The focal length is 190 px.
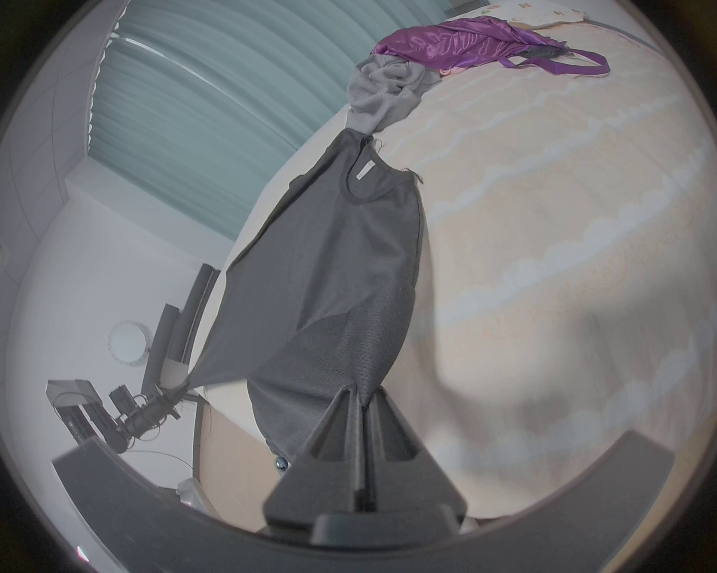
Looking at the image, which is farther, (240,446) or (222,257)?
(222,257)

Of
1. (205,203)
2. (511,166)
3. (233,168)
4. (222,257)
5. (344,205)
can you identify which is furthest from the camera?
(222,257)

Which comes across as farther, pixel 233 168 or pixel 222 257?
pixel 222 257

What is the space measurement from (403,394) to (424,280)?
72mm

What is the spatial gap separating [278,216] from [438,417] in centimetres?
46.9

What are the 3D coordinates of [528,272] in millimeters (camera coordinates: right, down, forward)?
(90, -7, 81)

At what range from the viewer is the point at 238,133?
119.4cm

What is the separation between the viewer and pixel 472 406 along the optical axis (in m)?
0.076

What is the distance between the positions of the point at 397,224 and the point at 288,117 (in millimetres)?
1694

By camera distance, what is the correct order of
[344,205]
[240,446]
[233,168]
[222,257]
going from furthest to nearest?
[222,257] → [233,168] → [240,446] → [344,205]

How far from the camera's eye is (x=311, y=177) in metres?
0.360

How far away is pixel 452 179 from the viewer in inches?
5.54

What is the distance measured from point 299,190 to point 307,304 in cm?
30.1

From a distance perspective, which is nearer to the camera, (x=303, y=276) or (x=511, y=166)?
(x=511, y=166)

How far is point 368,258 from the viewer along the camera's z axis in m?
0.157

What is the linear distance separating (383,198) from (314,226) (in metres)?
0.114

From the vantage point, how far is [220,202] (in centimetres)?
177.4

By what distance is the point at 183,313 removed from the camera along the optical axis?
1.622 metres

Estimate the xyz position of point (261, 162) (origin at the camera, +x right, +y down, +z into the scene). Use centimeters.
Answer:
(-87.8, -112.3, 146.0)

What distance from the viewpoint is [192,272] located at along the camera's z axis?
1.854 meters

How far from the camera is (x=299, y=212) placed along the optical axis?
1.078 feet

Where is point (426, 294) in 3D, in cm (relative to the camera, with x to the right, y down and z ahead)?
(4.4, 0.5, 11.8)

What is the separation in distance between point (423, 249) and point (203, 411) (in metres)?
2.873
